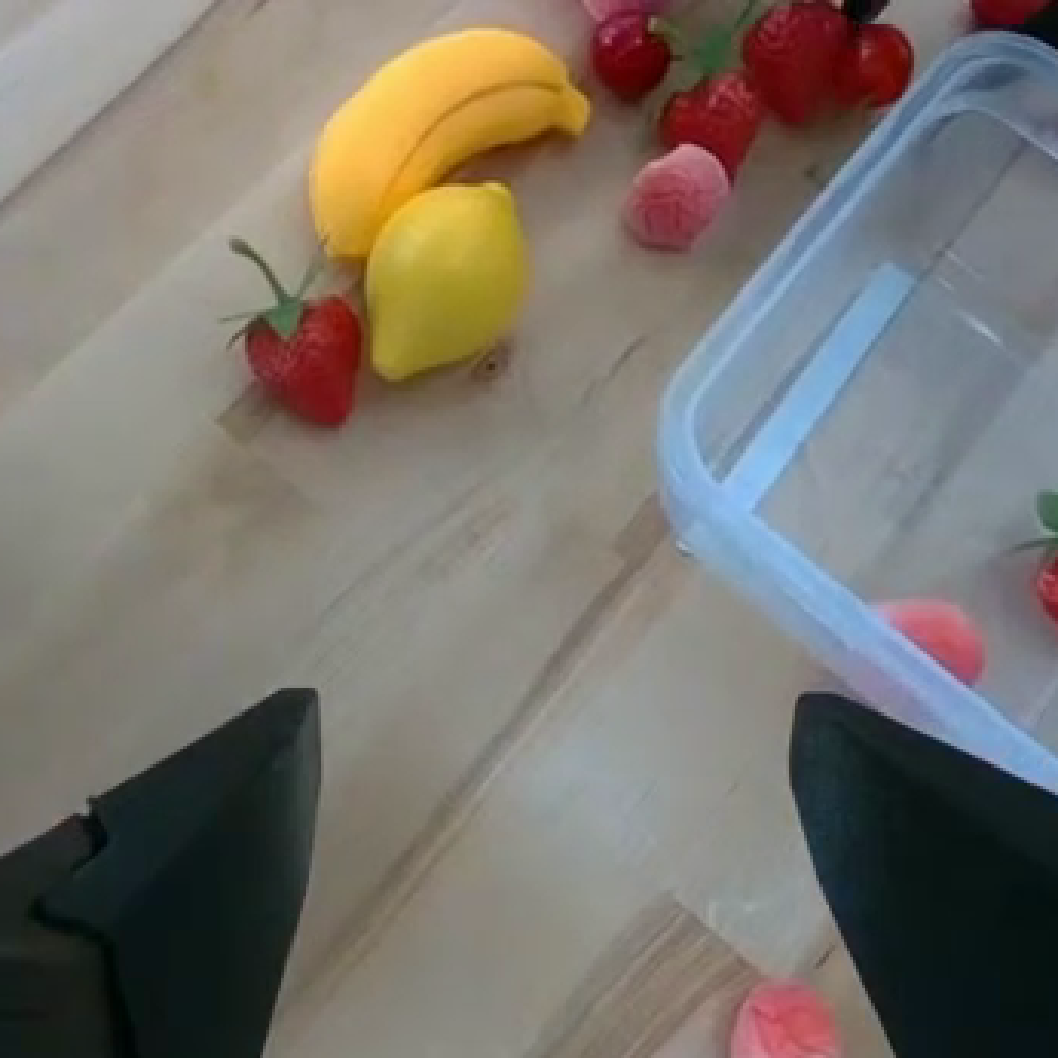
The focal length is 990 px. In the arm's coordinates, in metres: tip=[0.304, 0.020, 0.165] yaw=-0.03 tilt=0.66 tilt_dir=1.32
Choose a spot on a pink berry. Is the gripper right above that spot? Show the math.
Pink berry: at (683, 184)
Going straight down, the gripper lands at: (409, 809)
Offset right in the image ≈ 0.075 m
Offset up in the image ≈ 0.178 m
Image right, in the arm's axes = (cos(yaw), sin(yaw)) = (cos(-0.03), sin(-0.03)) = (1.000, -0.030)
Image up, in the arm's axes = (-sin(yaw), cos(yaw)) = (0.030, 1.000)
Move = offset right × image right + offset up × image up = 0.075 × (1.000, -0.030) + 0.178 × (0.030, 1.000) = (0.080, 0.176) m
Target = tip + move = (0.304, 0.020) + (0.080, 0.176) = (0.384, 0.196) m
Length of the move = √(0.080² + 0.176²) = 0.193 m
Lined up (within 0.02 m)? 0.193 ≥ 0.02, so no
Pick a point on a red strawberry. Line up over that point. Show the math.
Red strawberry: at (301, 334)
Going straight down, the gripper lands at: (409, 809)
Offset right in the image ≈ -0.035 m
Offset up in the image ≈ 0.122 m
Image right, in the arm's axes = (cos(yaw), sin(yaw)) = (cos(-0.03), sin(-0.03)) = (1.000, -0.030)
Image up, in the arm's axes = (-sin(yaw), cos(yaw)) = (0.030, 1.000)
Move = offset right × image right + offset up × image up = -0.035 × (1.000, -0.030) + 0.122 × (0.030, 1.000) = (-0.031, 0.123) m
Target = tip + move = (0.304, 0.020) + (-0.031, 0.123) = (0.273, 0.143) m
Length of the move = √((-0.031)² + 0.123²) = 0.127 m
Lined up already (within 0.02 m)? 0.127 ≥ 0.02, so no
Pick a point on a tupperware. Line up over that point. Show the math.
Tupperware: at (940, 362)
Going straight down, the gripper lands at: (409, 809)
Offset right in the image ≈ 0.165 m
Offset up in the image ≈ 0.138 m
Image right, in the arm's axes = (cos(yaw), sin(yaw)) = (cos(-0.03), sin(-0.03)) = (1.000, -0.030)
Image up, in the arm's axes = (-sin(yaw), cos(yaw)) = (0.030, 1.000)
Move = offset right × image right + offset up × image up = 0.165 × (1.000, -0.030) + 0.138 × (0.030, 1.000) = (0.169, 0.133) m
Target = tip + move = (0.304, 0.020) + (0.169, 0.133) = (0.473, 0.153) m
Length of the move = √(0.169² + 0.133²) = 0.215 m
Lined up already (within 0.02 m)? 0.215 ≥ 0.02, so no
